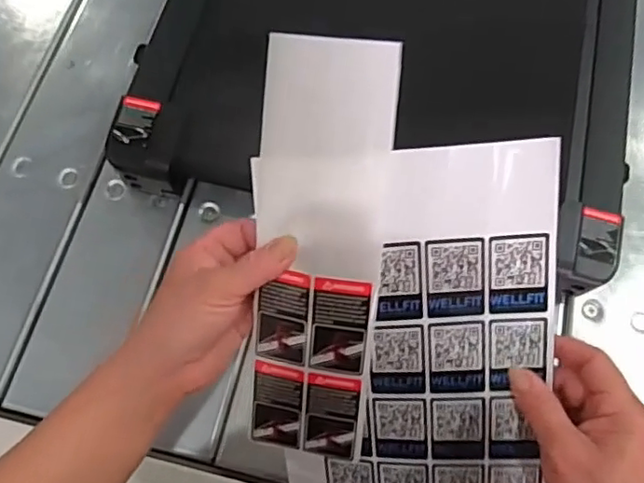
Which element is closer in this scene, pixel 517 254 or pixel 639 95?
pixel 517 254

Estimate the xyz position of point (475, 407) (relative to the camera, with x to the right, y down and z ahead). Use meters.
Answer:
(0.098, 0.106, 0.382)

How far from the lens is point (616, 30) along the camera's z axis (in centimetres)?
65.0

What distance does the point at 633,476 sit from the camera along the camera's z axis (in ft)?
1.038

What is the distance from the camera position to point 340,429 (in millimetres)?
393

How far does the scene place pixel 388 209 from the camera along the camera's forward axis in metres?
0.343

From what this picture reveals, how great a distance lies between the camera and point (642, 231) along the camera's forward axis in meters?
0.655

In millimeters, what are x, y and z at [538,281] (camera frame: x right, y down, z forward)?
(128, 23, 353)

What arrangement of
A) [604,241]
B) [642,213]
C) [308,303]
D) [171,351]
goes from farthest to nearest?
[642,213] > [604,241] > [308,303] > [171,351]

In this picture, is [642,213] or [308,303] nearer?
[308,303]

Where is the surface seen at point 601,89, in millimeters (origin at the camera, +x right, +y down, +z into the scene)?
(293, -159, 624)

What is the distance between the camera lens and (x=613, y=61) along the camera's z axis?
0.637 meters

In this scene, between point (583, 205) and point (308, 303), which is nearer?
point (308, 303)

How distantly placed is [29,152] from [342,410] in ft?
1.469

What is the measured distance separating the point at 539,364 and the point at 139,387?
23.6 cm

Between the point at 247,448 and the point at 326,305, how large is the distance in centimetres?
24.6

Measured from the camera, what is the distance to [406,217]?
345 millimetres

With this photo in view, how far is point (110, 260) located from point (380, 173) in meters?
0.364

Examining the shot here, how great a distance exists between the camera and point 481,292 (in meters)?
0.357

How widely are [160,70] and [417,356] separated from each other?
0.395 metres

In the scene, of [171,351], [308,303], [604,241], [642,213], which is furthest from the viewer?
[642,213]

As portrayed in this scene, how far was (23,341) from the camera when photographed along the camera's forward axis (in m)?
0.565

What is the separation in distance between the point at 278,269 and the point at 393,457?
159 millimetres
